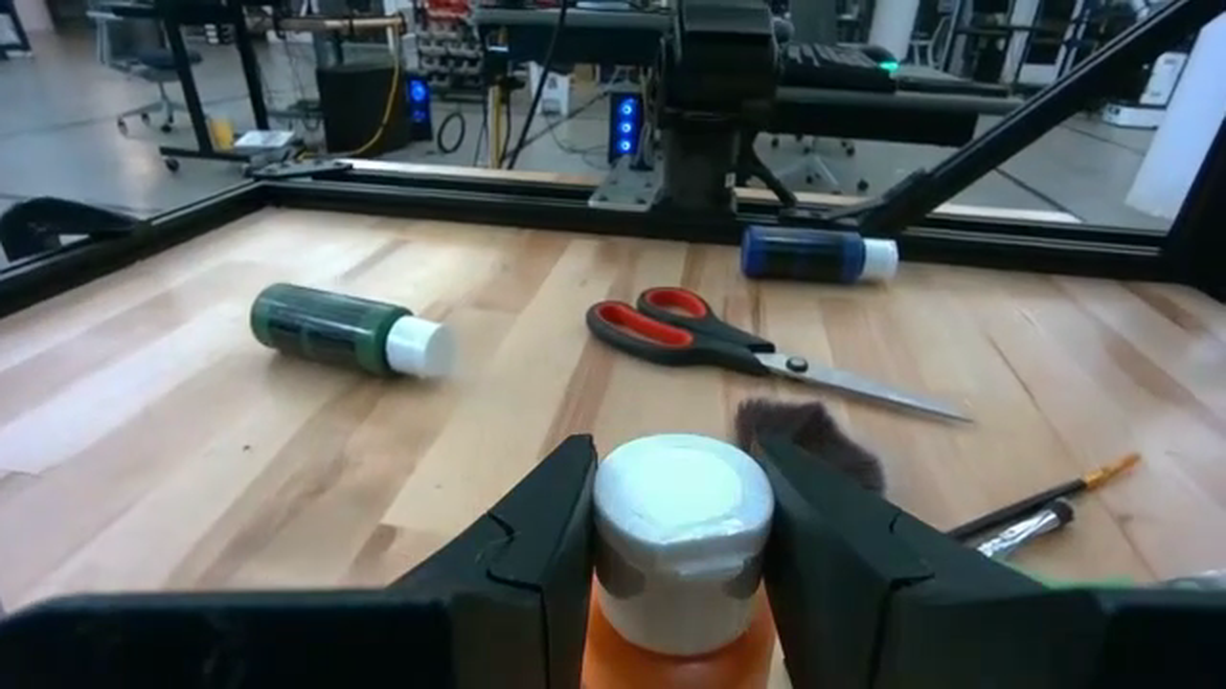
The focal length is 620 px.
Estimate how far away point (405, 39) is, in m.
4.852
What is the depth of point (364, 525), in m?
0.212
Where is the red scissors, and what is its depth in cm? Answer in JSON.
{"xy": [665, 332], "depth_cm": 32.7}
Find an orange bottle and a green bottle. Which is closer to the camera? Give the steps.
Orange bottle: at (679, 619), depth ~ 8.2 cm
Green bottle: at (334, 328), depth ~ 28.4 cm
Depths: 8.2 < 28.4
Answer: orange bottle
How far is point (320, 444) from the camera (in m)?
0.250
